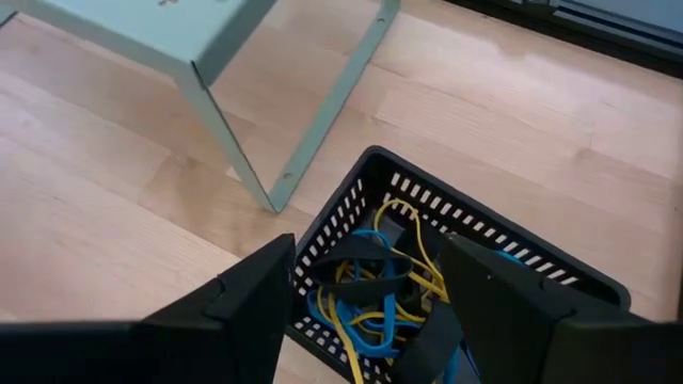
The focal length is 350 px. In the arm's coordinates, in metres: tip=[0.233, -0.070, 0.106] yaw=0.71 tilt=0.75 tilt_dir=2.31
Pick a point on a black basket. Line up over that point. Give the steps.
Black basket: at (382, 179)
Where the gripper would land: (362, 286)
Offset right in the image ~ 0.013 m
Offset up in the image ~ 0.064 m
Image right, in the arm's axes = (cos(yaw), sin(yaw)) = (cos(0.71), sin(0.71)) = (0.758, 0.652)
Image up, in the arm's axes = (-sin(yaw), cos(yaw)) = (-0.652, 0.758)
Move = offset right * image right + offset up * image up = 0.013 * (0.758, 0.652) + 0.064 * (-0.652, 0.758) = (-0.032, 0.057) m
New position = tip + move = (0.233, -0.070) + (-0.032, 0.057) = (0.201, -0.013) m
Length of the move = sqrt((-0.032)**2 + 0.057**2) = 0.065 m
Lined up to begin with (within 0.02 m)? 0.065 >= 0.02, so no
